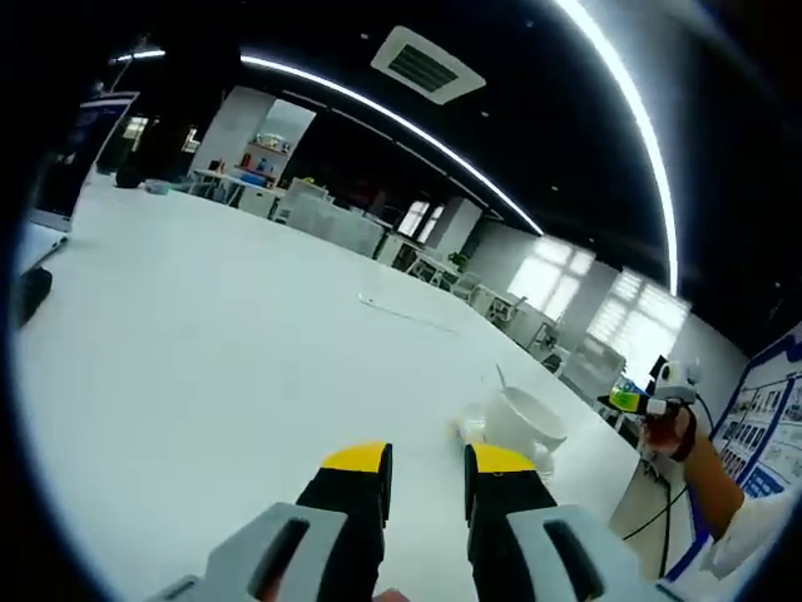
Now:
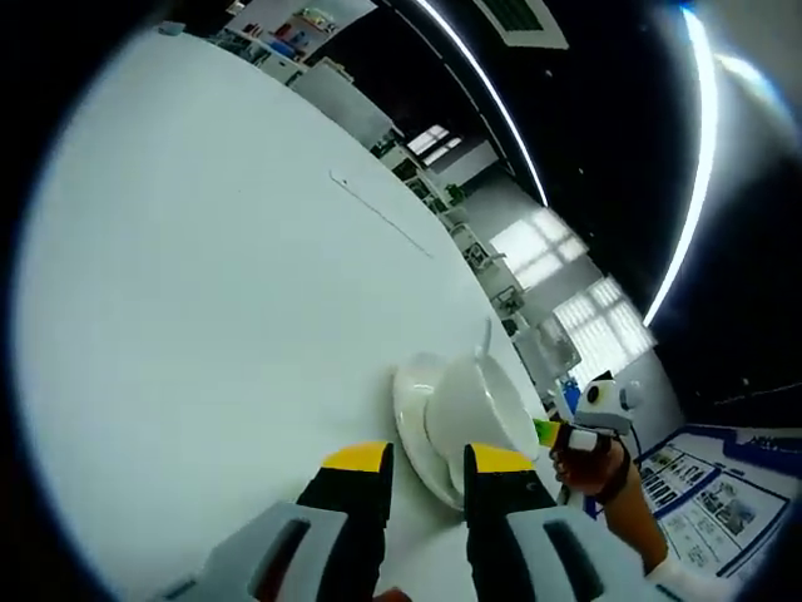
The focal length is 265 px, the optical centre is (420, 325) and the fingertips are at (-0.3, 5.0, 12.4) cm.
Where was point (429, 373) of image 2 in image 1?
[476, 414]
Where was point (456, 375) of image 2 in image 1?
[493, 409]
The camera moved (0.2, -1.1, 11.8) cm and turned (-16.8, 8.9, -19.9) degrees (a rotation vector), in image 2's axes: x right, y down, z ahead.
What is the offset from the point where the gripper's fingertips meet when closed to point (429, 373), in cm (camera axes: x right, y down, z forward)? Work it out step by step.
Same point in image 1: (476, 414)
Lens distortion: too large to triangulate
Depth by eye ≈ 24.5 cm
Right of the camera = (x - centre x) · depth / focal length = (429 - 420) · 24.5 / 265 = 0.8 cm
Down from the camera = (y - centre y) · depth / focal length = (373 - 325) · 24.5 / 265 = 4.4 cm
From the fingertips = (right, down, depth) - fingertips = (0.8, 4.4, 24.5) - (-0.3, 5.0, 12.4) = (1.1, -0.6, 12.1) cm
Between the fingers? no
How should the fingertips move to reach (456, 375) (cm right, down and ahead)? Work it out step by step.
Same point in image 1: (493, 409)
Lens distortion: too large to triangulate
Depth by eye ≈ 17.0 cm
Right of the camera = (x - centre x) · depth / focal length = (456 - 420) · 17.0 / 265 = 2.3 cm
Down from the camera = (y - centre y) · depth / focal length = (375 - 325) · 17.0 / 265 = 3.2 cm
From the fingertips = (right, down, depth) - fingertips = (2.3, 3.2, 17.0) - (-0.3, 5.0, 12.4) = (2.6, -1.8, 4.6) cm
Between the fingers? no
